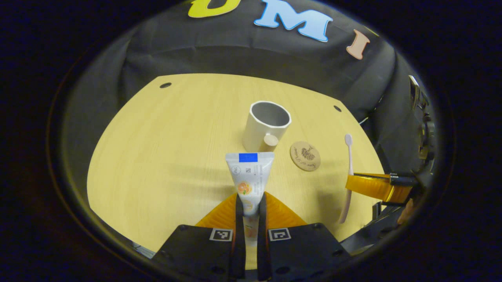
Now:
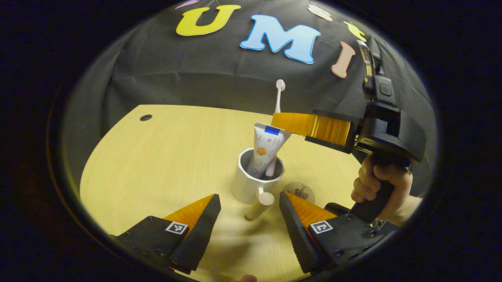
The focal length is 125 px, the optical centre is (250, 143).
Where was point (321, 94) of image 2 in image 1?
[334, 71]
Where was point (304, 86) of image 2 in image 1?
[317, 61]
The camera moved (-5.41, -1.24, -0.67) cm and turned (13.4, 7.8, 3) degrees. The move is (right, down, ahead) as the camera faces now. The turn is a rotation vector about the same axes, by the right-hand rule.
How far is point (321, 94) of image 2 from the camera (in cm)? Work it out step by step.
In image 1: (334, 71)
Lens distortion: too large to triangulate
Estimated depth ≈ 61.9 cm
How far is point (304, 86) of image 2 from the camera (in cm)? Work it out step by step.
In image 1: (317, 61)
Lens distortion: too large to triangulate
Estimated depth ≈ 58.7 cm
